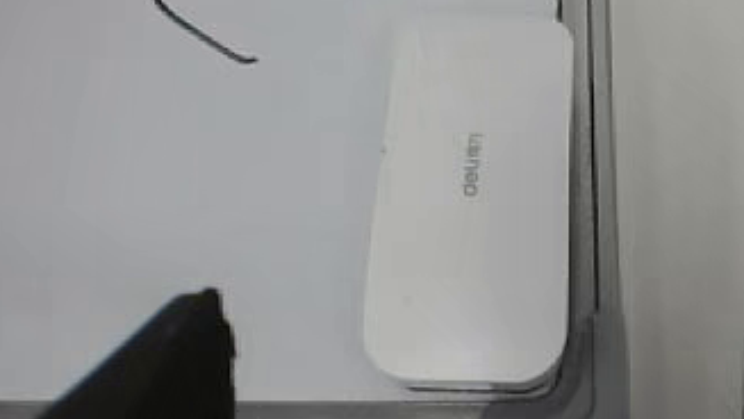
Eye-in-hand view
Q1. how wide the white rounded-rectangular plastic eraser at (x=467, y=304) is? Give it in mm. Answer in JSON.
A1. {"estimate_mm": 62}

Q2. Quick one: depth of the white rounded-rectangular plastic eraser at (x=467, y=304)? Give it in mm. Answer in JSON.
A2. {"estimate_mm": 334}

